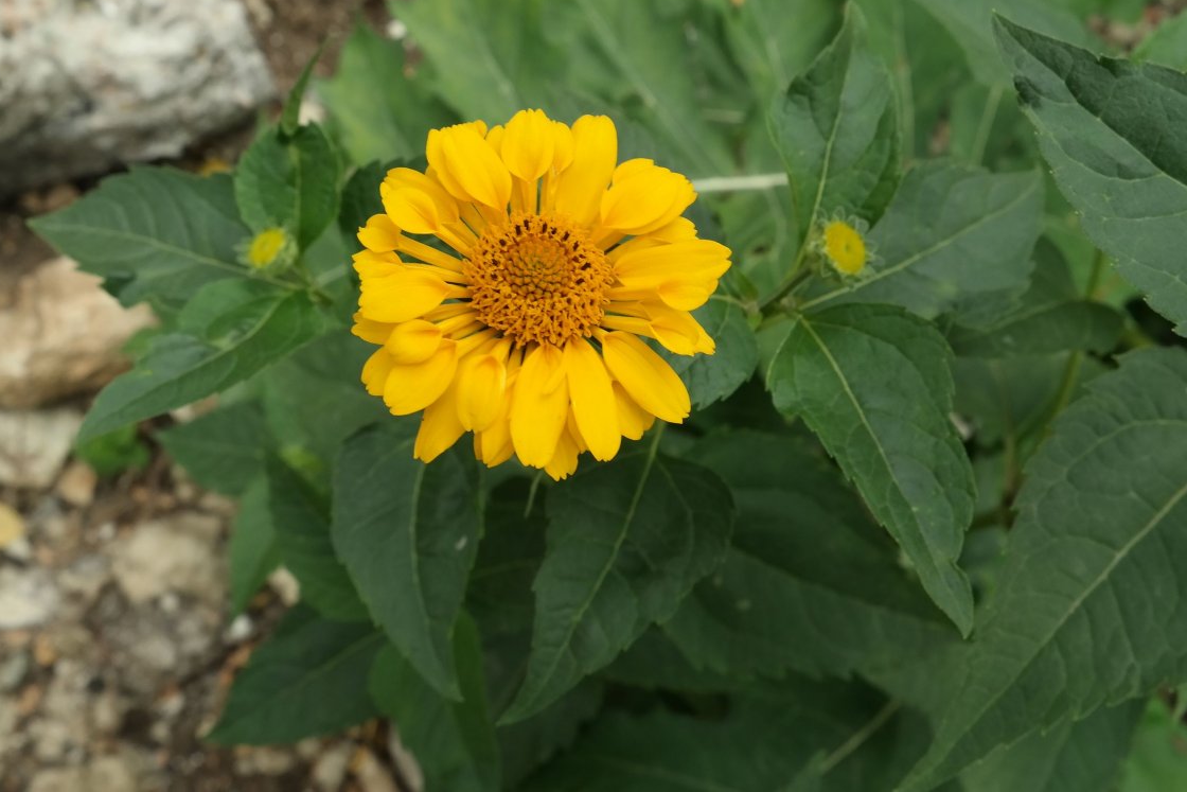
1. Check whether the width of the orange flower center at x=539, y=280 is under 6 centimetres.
Yes.
